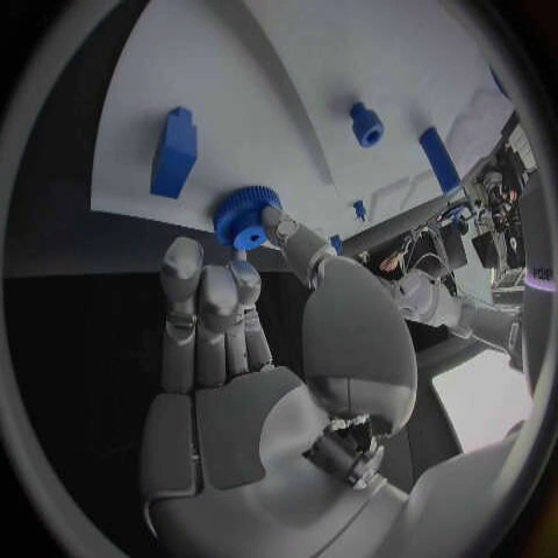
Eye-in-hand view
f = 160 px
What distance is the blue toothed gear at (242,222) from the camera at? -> Approx. 11.6 cm
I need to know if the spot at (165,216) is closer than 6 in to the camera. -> Yes
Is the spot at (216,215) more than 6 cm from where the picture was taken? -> Yes
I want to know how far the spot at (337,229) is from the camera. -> Approx. 25.6 cm
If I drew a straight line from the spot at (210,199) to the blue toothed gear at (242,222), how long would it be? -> Approx. 2.8 cm
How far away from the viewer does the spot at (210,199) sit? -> Approx. 10.5 cm
